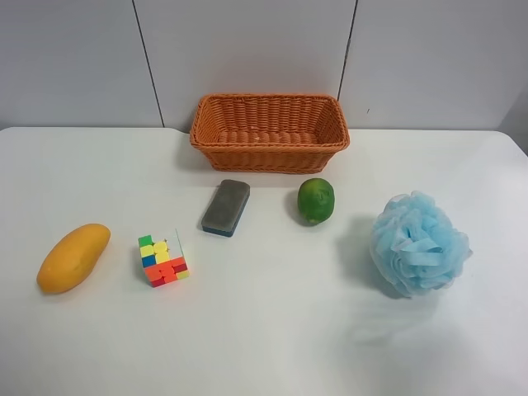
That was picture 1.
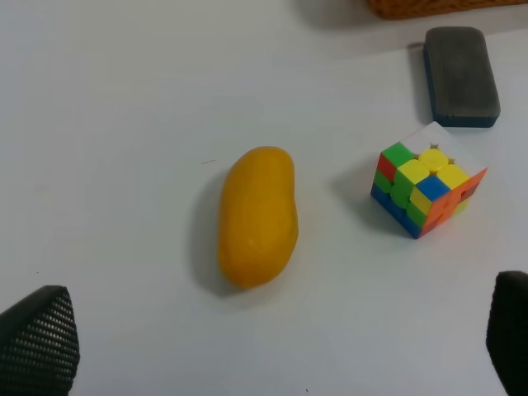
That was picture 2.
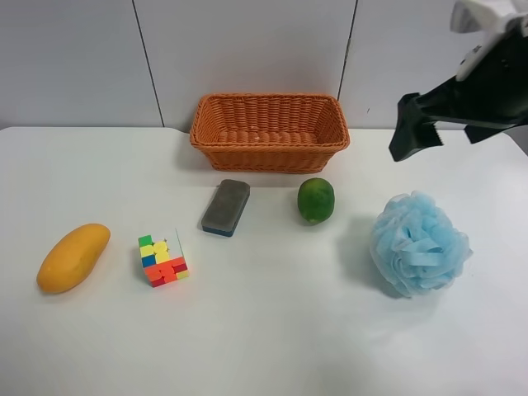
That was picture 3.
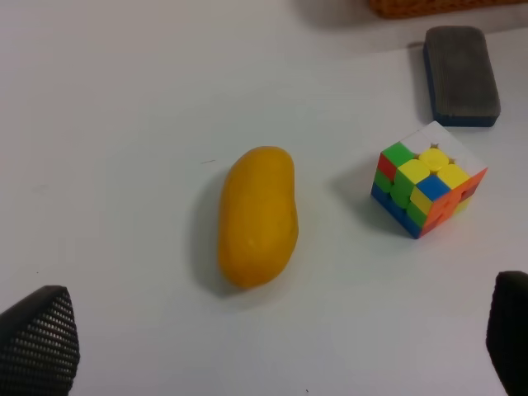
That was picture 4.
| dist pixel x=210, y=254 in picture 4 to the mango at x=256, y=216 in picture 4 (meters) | 0.057 |
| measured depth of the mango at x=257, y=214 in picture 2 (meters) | 0.309 |
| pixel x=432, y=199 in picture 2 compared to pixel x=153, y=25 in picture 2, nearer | pixel x=432, y=199 in picture 2 |
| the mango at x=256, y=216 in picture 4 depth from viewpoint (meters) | 0.285 |
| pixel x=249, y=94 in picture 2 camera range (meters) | 0.430 |
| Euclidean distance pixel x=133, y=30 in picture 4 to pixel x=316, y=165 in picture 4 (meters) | 0.181 |
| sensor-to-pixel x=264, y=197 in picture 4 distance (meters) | 0.292 |
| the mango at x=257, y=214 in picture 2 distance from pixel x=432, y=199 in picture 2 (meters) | 0.106 |
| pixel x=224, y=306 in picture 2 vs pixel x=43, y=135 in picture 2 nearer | pixel x=224, y=306 in picture 2 |
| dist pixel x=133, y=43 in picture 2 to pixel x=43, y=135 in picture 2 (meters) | 0.123 |
